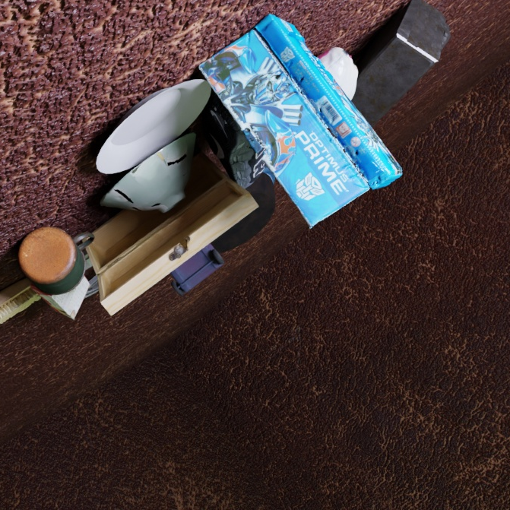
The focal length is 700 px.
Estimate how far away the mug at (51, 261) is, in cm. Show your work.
Edge pixels: (51, 227), (51, 295)
True size across the view ≈ 9.6 cm
Size in the image = 295 - 227 = 68 px
Depth = focal length × true size / size in the image = 700 × 9.6 / 68 = 98.8 cm
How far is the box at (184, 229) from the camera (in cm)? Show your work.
Edge pixels: (100, 303), (250, 193)
True size across the view ≈ 27.8 cm
Size in the image = √((250 - 100)² + (303 - 193)²) = 186 px
Depth = focal length × true size / size in the image = 700 × 27.8 / 186 = 104.6 cm
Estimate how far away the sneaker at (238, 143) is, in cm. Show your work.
Edge pixels: (211, 95), (274, 183)
True size across the view ≈ 15.9 cm
Size in the image = √((274 - 211)² + (183 - 95)²) = 108 px
Depth = focal length × true size / size in the image = 700 × 15.9 / 108 = 103.1 cm
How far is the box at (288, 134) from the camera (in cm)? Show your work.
Edge pixels: (239, 38), (357, 198)
True size across the view ≈ 23.5 cm
Size in the image = √((357 - 239)² + (198 - 38)²) = 199 px
Depth = focal length × true size / size in the image = 700 × 23.5 / 199 = 82.7 cm
